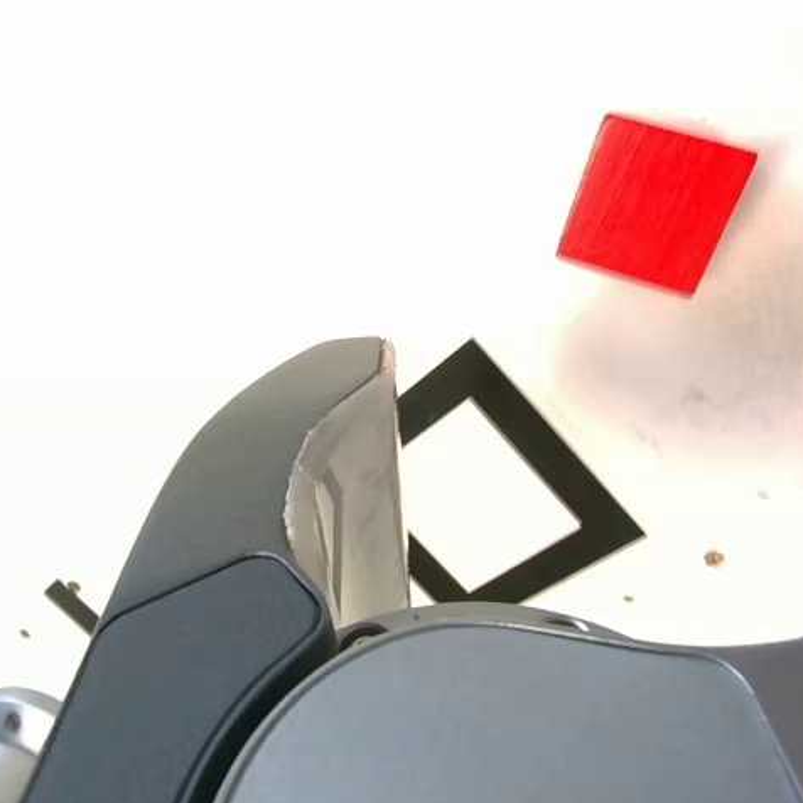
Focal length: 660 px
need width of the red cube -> 0.041 m.
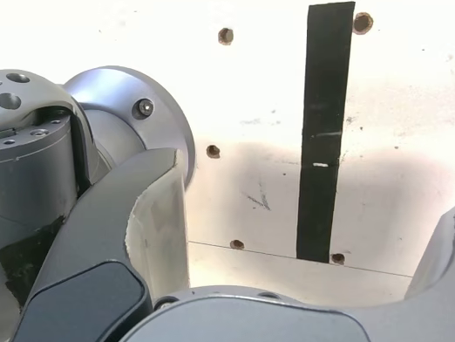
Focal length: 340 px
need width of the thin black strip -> 0.021 m.
